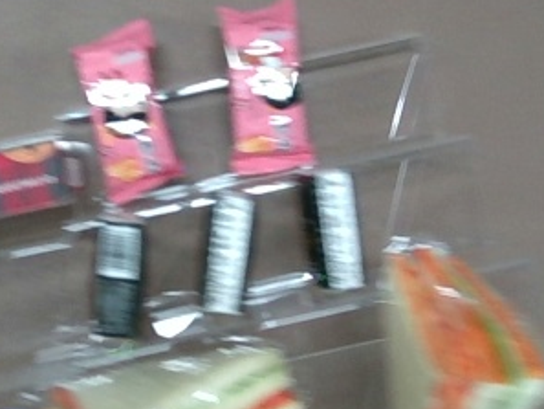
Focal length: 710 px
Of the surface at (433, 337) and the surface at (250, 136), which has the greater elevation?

It's the surface at (433, 337).

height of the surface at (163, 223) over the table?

It's 0.6 inches up.

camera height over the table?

It's 22.6 inches up.

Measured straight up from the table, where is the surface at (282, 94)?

Its height is 2.6 inches.

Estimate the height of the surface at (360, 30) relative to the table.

Its height is 0.0 inches.

